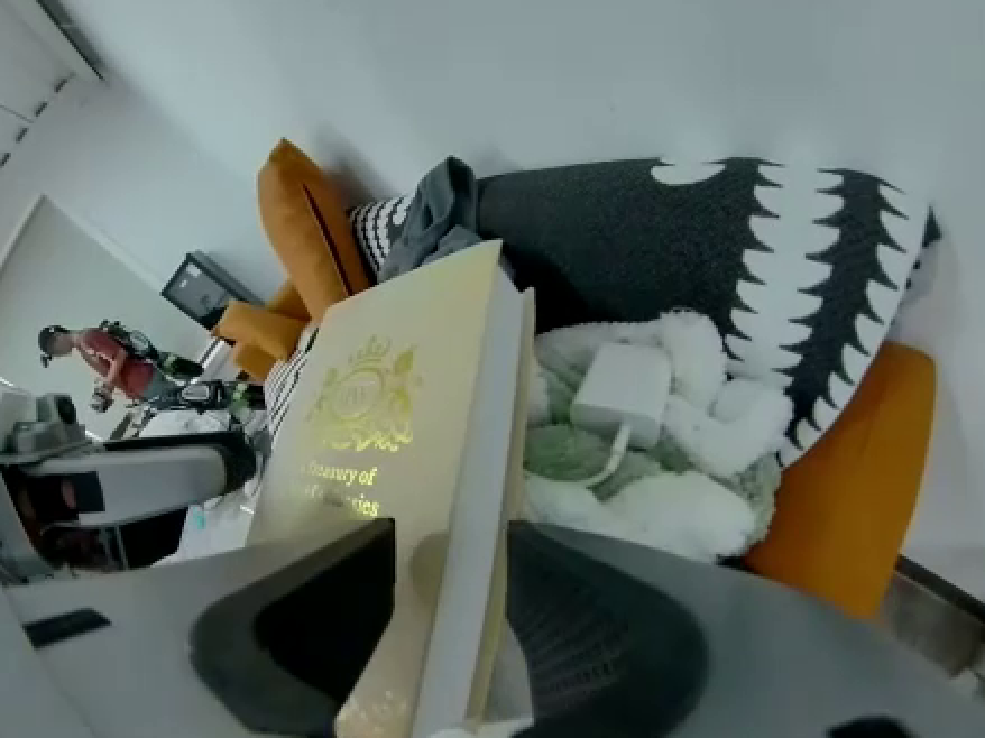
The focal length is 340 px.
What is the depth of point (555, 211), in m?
0.253
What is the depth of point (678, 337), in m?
0.175
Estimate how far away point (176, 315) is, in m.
2.469
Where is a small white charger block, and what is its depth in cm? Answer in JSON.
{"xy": [624, 386], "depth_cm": 17.8}
